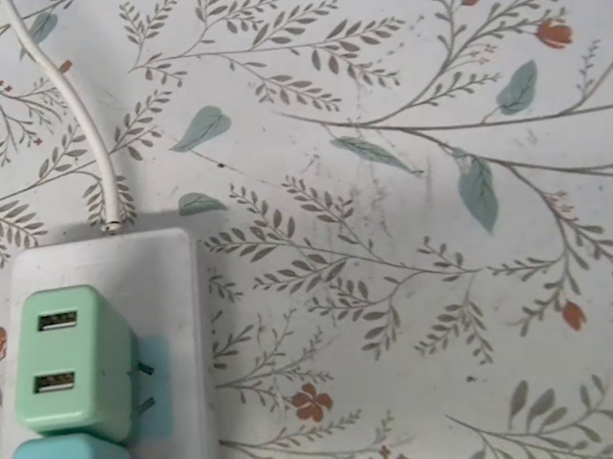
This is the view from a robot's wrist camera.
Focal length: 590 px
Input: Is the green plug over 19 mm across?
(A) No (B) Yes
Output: (B)
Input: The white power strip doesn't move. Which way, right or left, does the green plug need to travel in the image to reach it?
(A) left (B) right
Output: (B)
